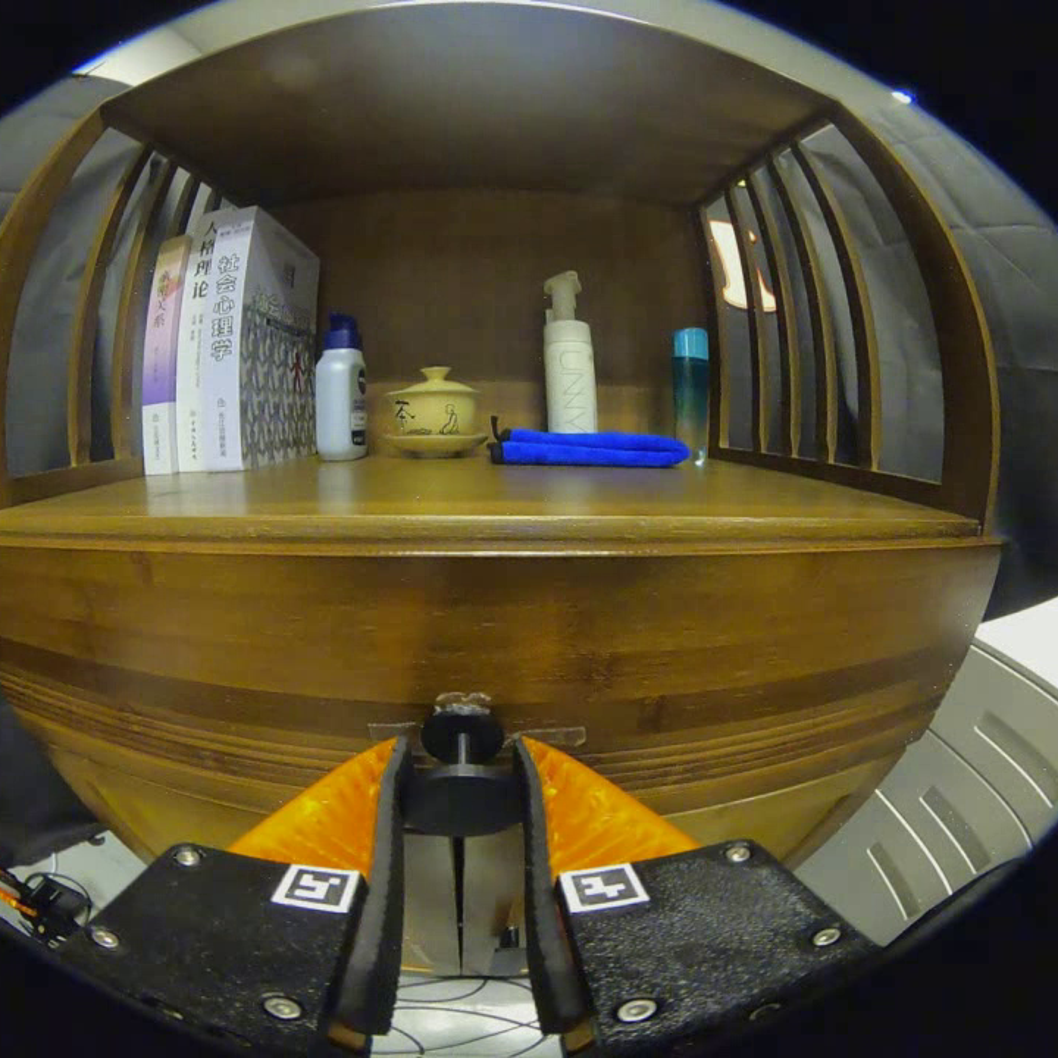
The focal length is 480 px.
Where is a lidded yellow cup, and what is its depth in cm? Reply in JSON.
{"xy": [434, 413], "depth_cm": 36.6}
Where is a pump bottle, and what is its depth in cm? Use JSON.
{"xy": [567, 360], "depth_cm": 38.1}
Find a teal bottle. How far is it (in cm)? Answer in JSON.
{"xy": [691, 384], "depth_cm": 37.7}
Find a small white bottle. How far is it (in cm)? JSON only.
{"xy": [341, 388], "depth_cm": 35.7}
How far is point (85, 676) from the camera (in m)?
0.170
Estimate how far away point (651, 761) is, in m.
0.165
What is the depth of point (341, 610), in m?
0.159
